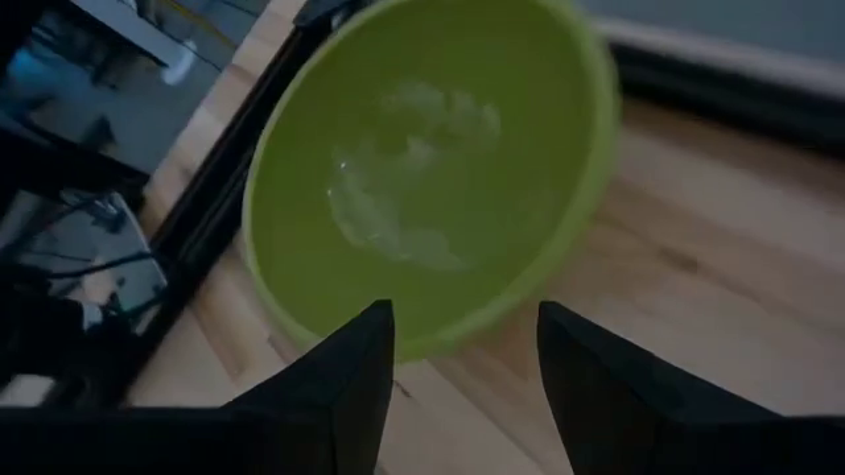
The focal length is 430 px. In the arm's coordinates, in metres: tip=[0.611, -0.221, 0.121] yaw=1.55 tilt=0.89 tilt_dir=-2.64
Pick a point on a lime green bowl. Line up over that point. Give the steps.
Lime green bowl: at (423, 172)
Spot straight below the gripper: (574, 355)
Error right in the image ≈ -0.072 m
Error up in the image ≈ 0.112 m
Image right, in the arm's axes = (cos(yaw), sin(yaw)) = (cos(1.55), sin(1.55)) = (0.021, 1.000)
Image up, in the arm's axes = (-sin(yaw), cos(yaw)) = (-1.000, 0.021)
Move = error right · image right + error up · image up = -0.072 · (0.021, 1.000) + 0.112 · (-1.000, 0.021) = (-0.114, -0.070) m
Target = tip + move = (0.611, -0.221) + (-0.114, -0.070) = (0.497, -0.291) m
Distance to move = √((-0.114)² + (-0.070)²) = 0.134 m
Lined up to begin with (within 0.02 m)? 0.134 ≥ 0.02, so no
